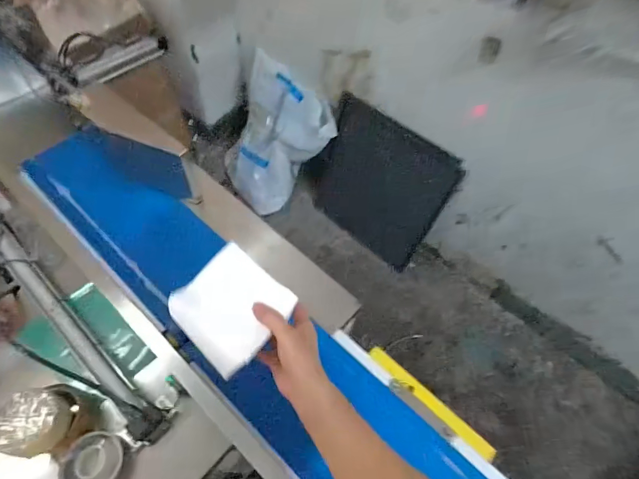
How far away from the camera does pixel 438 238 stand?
148.7 centimetres

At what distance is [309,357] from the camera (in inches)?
18.49

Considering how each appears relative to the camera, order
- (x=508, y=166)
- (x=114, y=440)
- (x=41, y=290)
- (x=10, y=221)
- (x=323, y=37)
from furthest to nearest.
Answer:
1. (x=323, y=37)
2. (x=508, y=166)
3. (x=10, y=221)
4. (x=41, y=290)
5. (x=114, y=440)

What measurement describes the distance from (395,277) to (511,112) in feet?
2.554

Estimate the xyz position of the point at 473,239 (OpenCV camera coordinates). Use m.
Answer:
(0.574, 0.001, 1.402)

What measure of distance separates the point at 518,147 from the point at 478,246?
1.287ft

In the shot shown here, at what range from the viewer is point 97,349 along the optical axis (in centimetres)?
62.4

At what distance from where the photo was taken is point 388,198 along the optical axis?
60.96 inches

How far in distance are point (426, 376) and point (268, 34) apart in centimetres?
152.9

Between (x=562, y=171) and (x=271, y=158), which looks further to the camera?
(x=271, y=158)

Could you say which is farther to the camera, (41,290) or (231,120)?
(231,120)

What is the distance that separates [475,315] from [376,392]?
38.02 inches

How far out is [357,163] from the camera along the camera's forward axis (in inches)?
61.33

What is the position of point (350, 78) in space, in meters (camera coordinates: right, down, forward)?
(0.116, -0.596, 1.401)

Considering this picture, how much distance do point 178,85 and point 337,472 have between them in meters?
1.669

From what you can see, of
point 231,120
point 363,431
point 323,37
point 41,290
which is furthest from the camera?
point 231,120

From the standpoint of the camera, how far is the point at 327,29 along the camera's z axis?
137.5cm

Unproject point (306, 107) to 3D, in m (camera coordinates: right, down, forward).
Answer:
(-0.051, -0.527, 1.507)

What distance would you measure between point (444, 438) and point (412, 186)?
3.348 ft

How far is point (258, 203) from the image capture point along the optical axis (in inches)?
64.80

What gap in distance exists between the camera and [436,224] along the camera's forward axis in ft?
4.803

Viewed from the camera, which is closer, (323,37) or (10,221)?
(10,221)

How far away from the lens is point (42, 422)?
0.510 m
